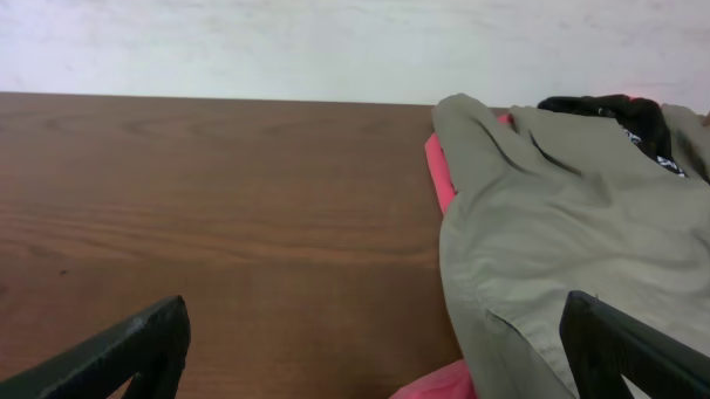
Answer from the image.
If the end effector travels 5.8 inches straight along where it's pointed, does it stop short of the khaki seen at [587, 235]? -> Yep
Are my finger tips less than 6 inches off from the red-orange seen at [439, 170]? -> Nope
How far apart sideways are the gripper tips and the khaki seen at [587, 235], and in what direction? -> 18.1 centimeters to the right
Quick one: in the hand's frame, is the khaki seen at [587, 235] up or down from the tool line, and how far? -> 9.9 centimeters down
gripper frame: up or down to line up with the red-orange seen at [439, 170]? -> Down
